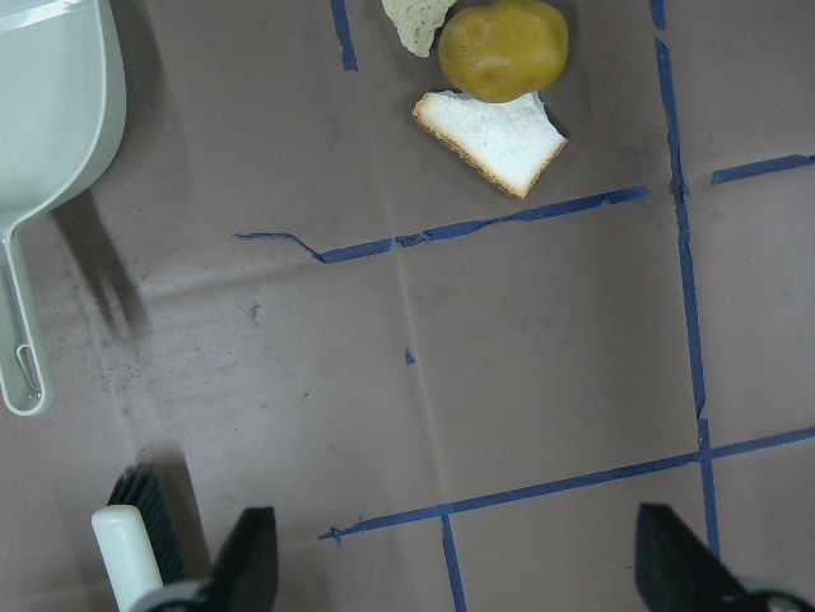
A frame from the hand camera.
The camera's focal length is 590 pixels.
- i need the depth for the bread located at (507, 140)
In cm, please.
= 45.0
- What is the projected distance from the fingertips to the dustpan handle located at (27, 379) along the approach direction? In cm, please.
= 24.9
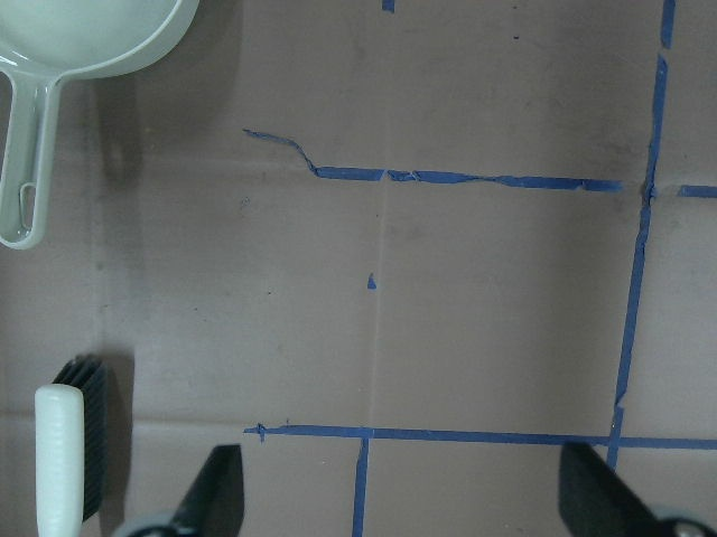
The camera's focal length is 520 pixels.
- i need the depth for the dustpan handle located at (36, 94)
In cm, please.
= 37.6
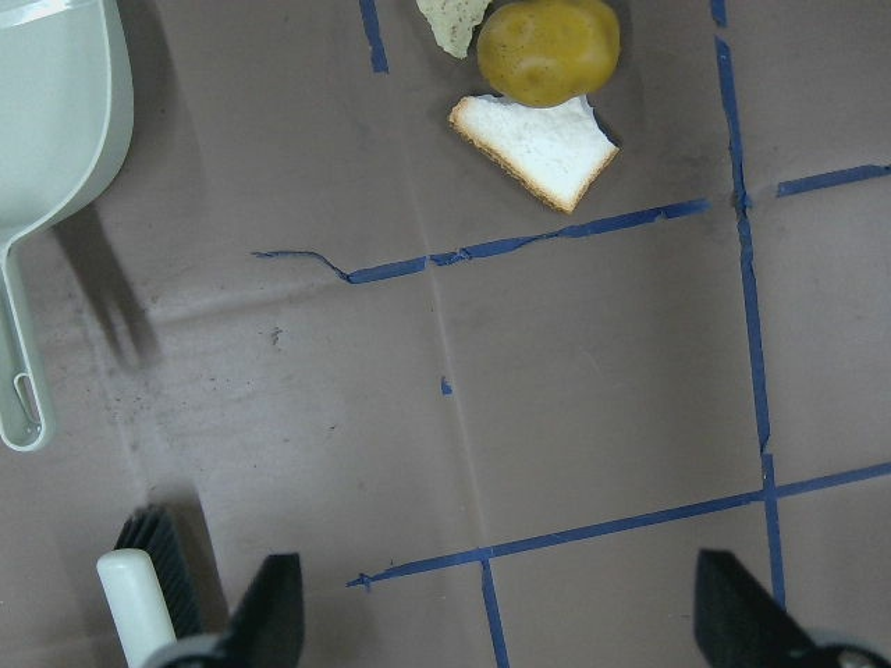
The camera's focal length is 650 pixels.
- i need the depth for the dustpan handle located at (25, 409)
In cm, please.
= 40.9
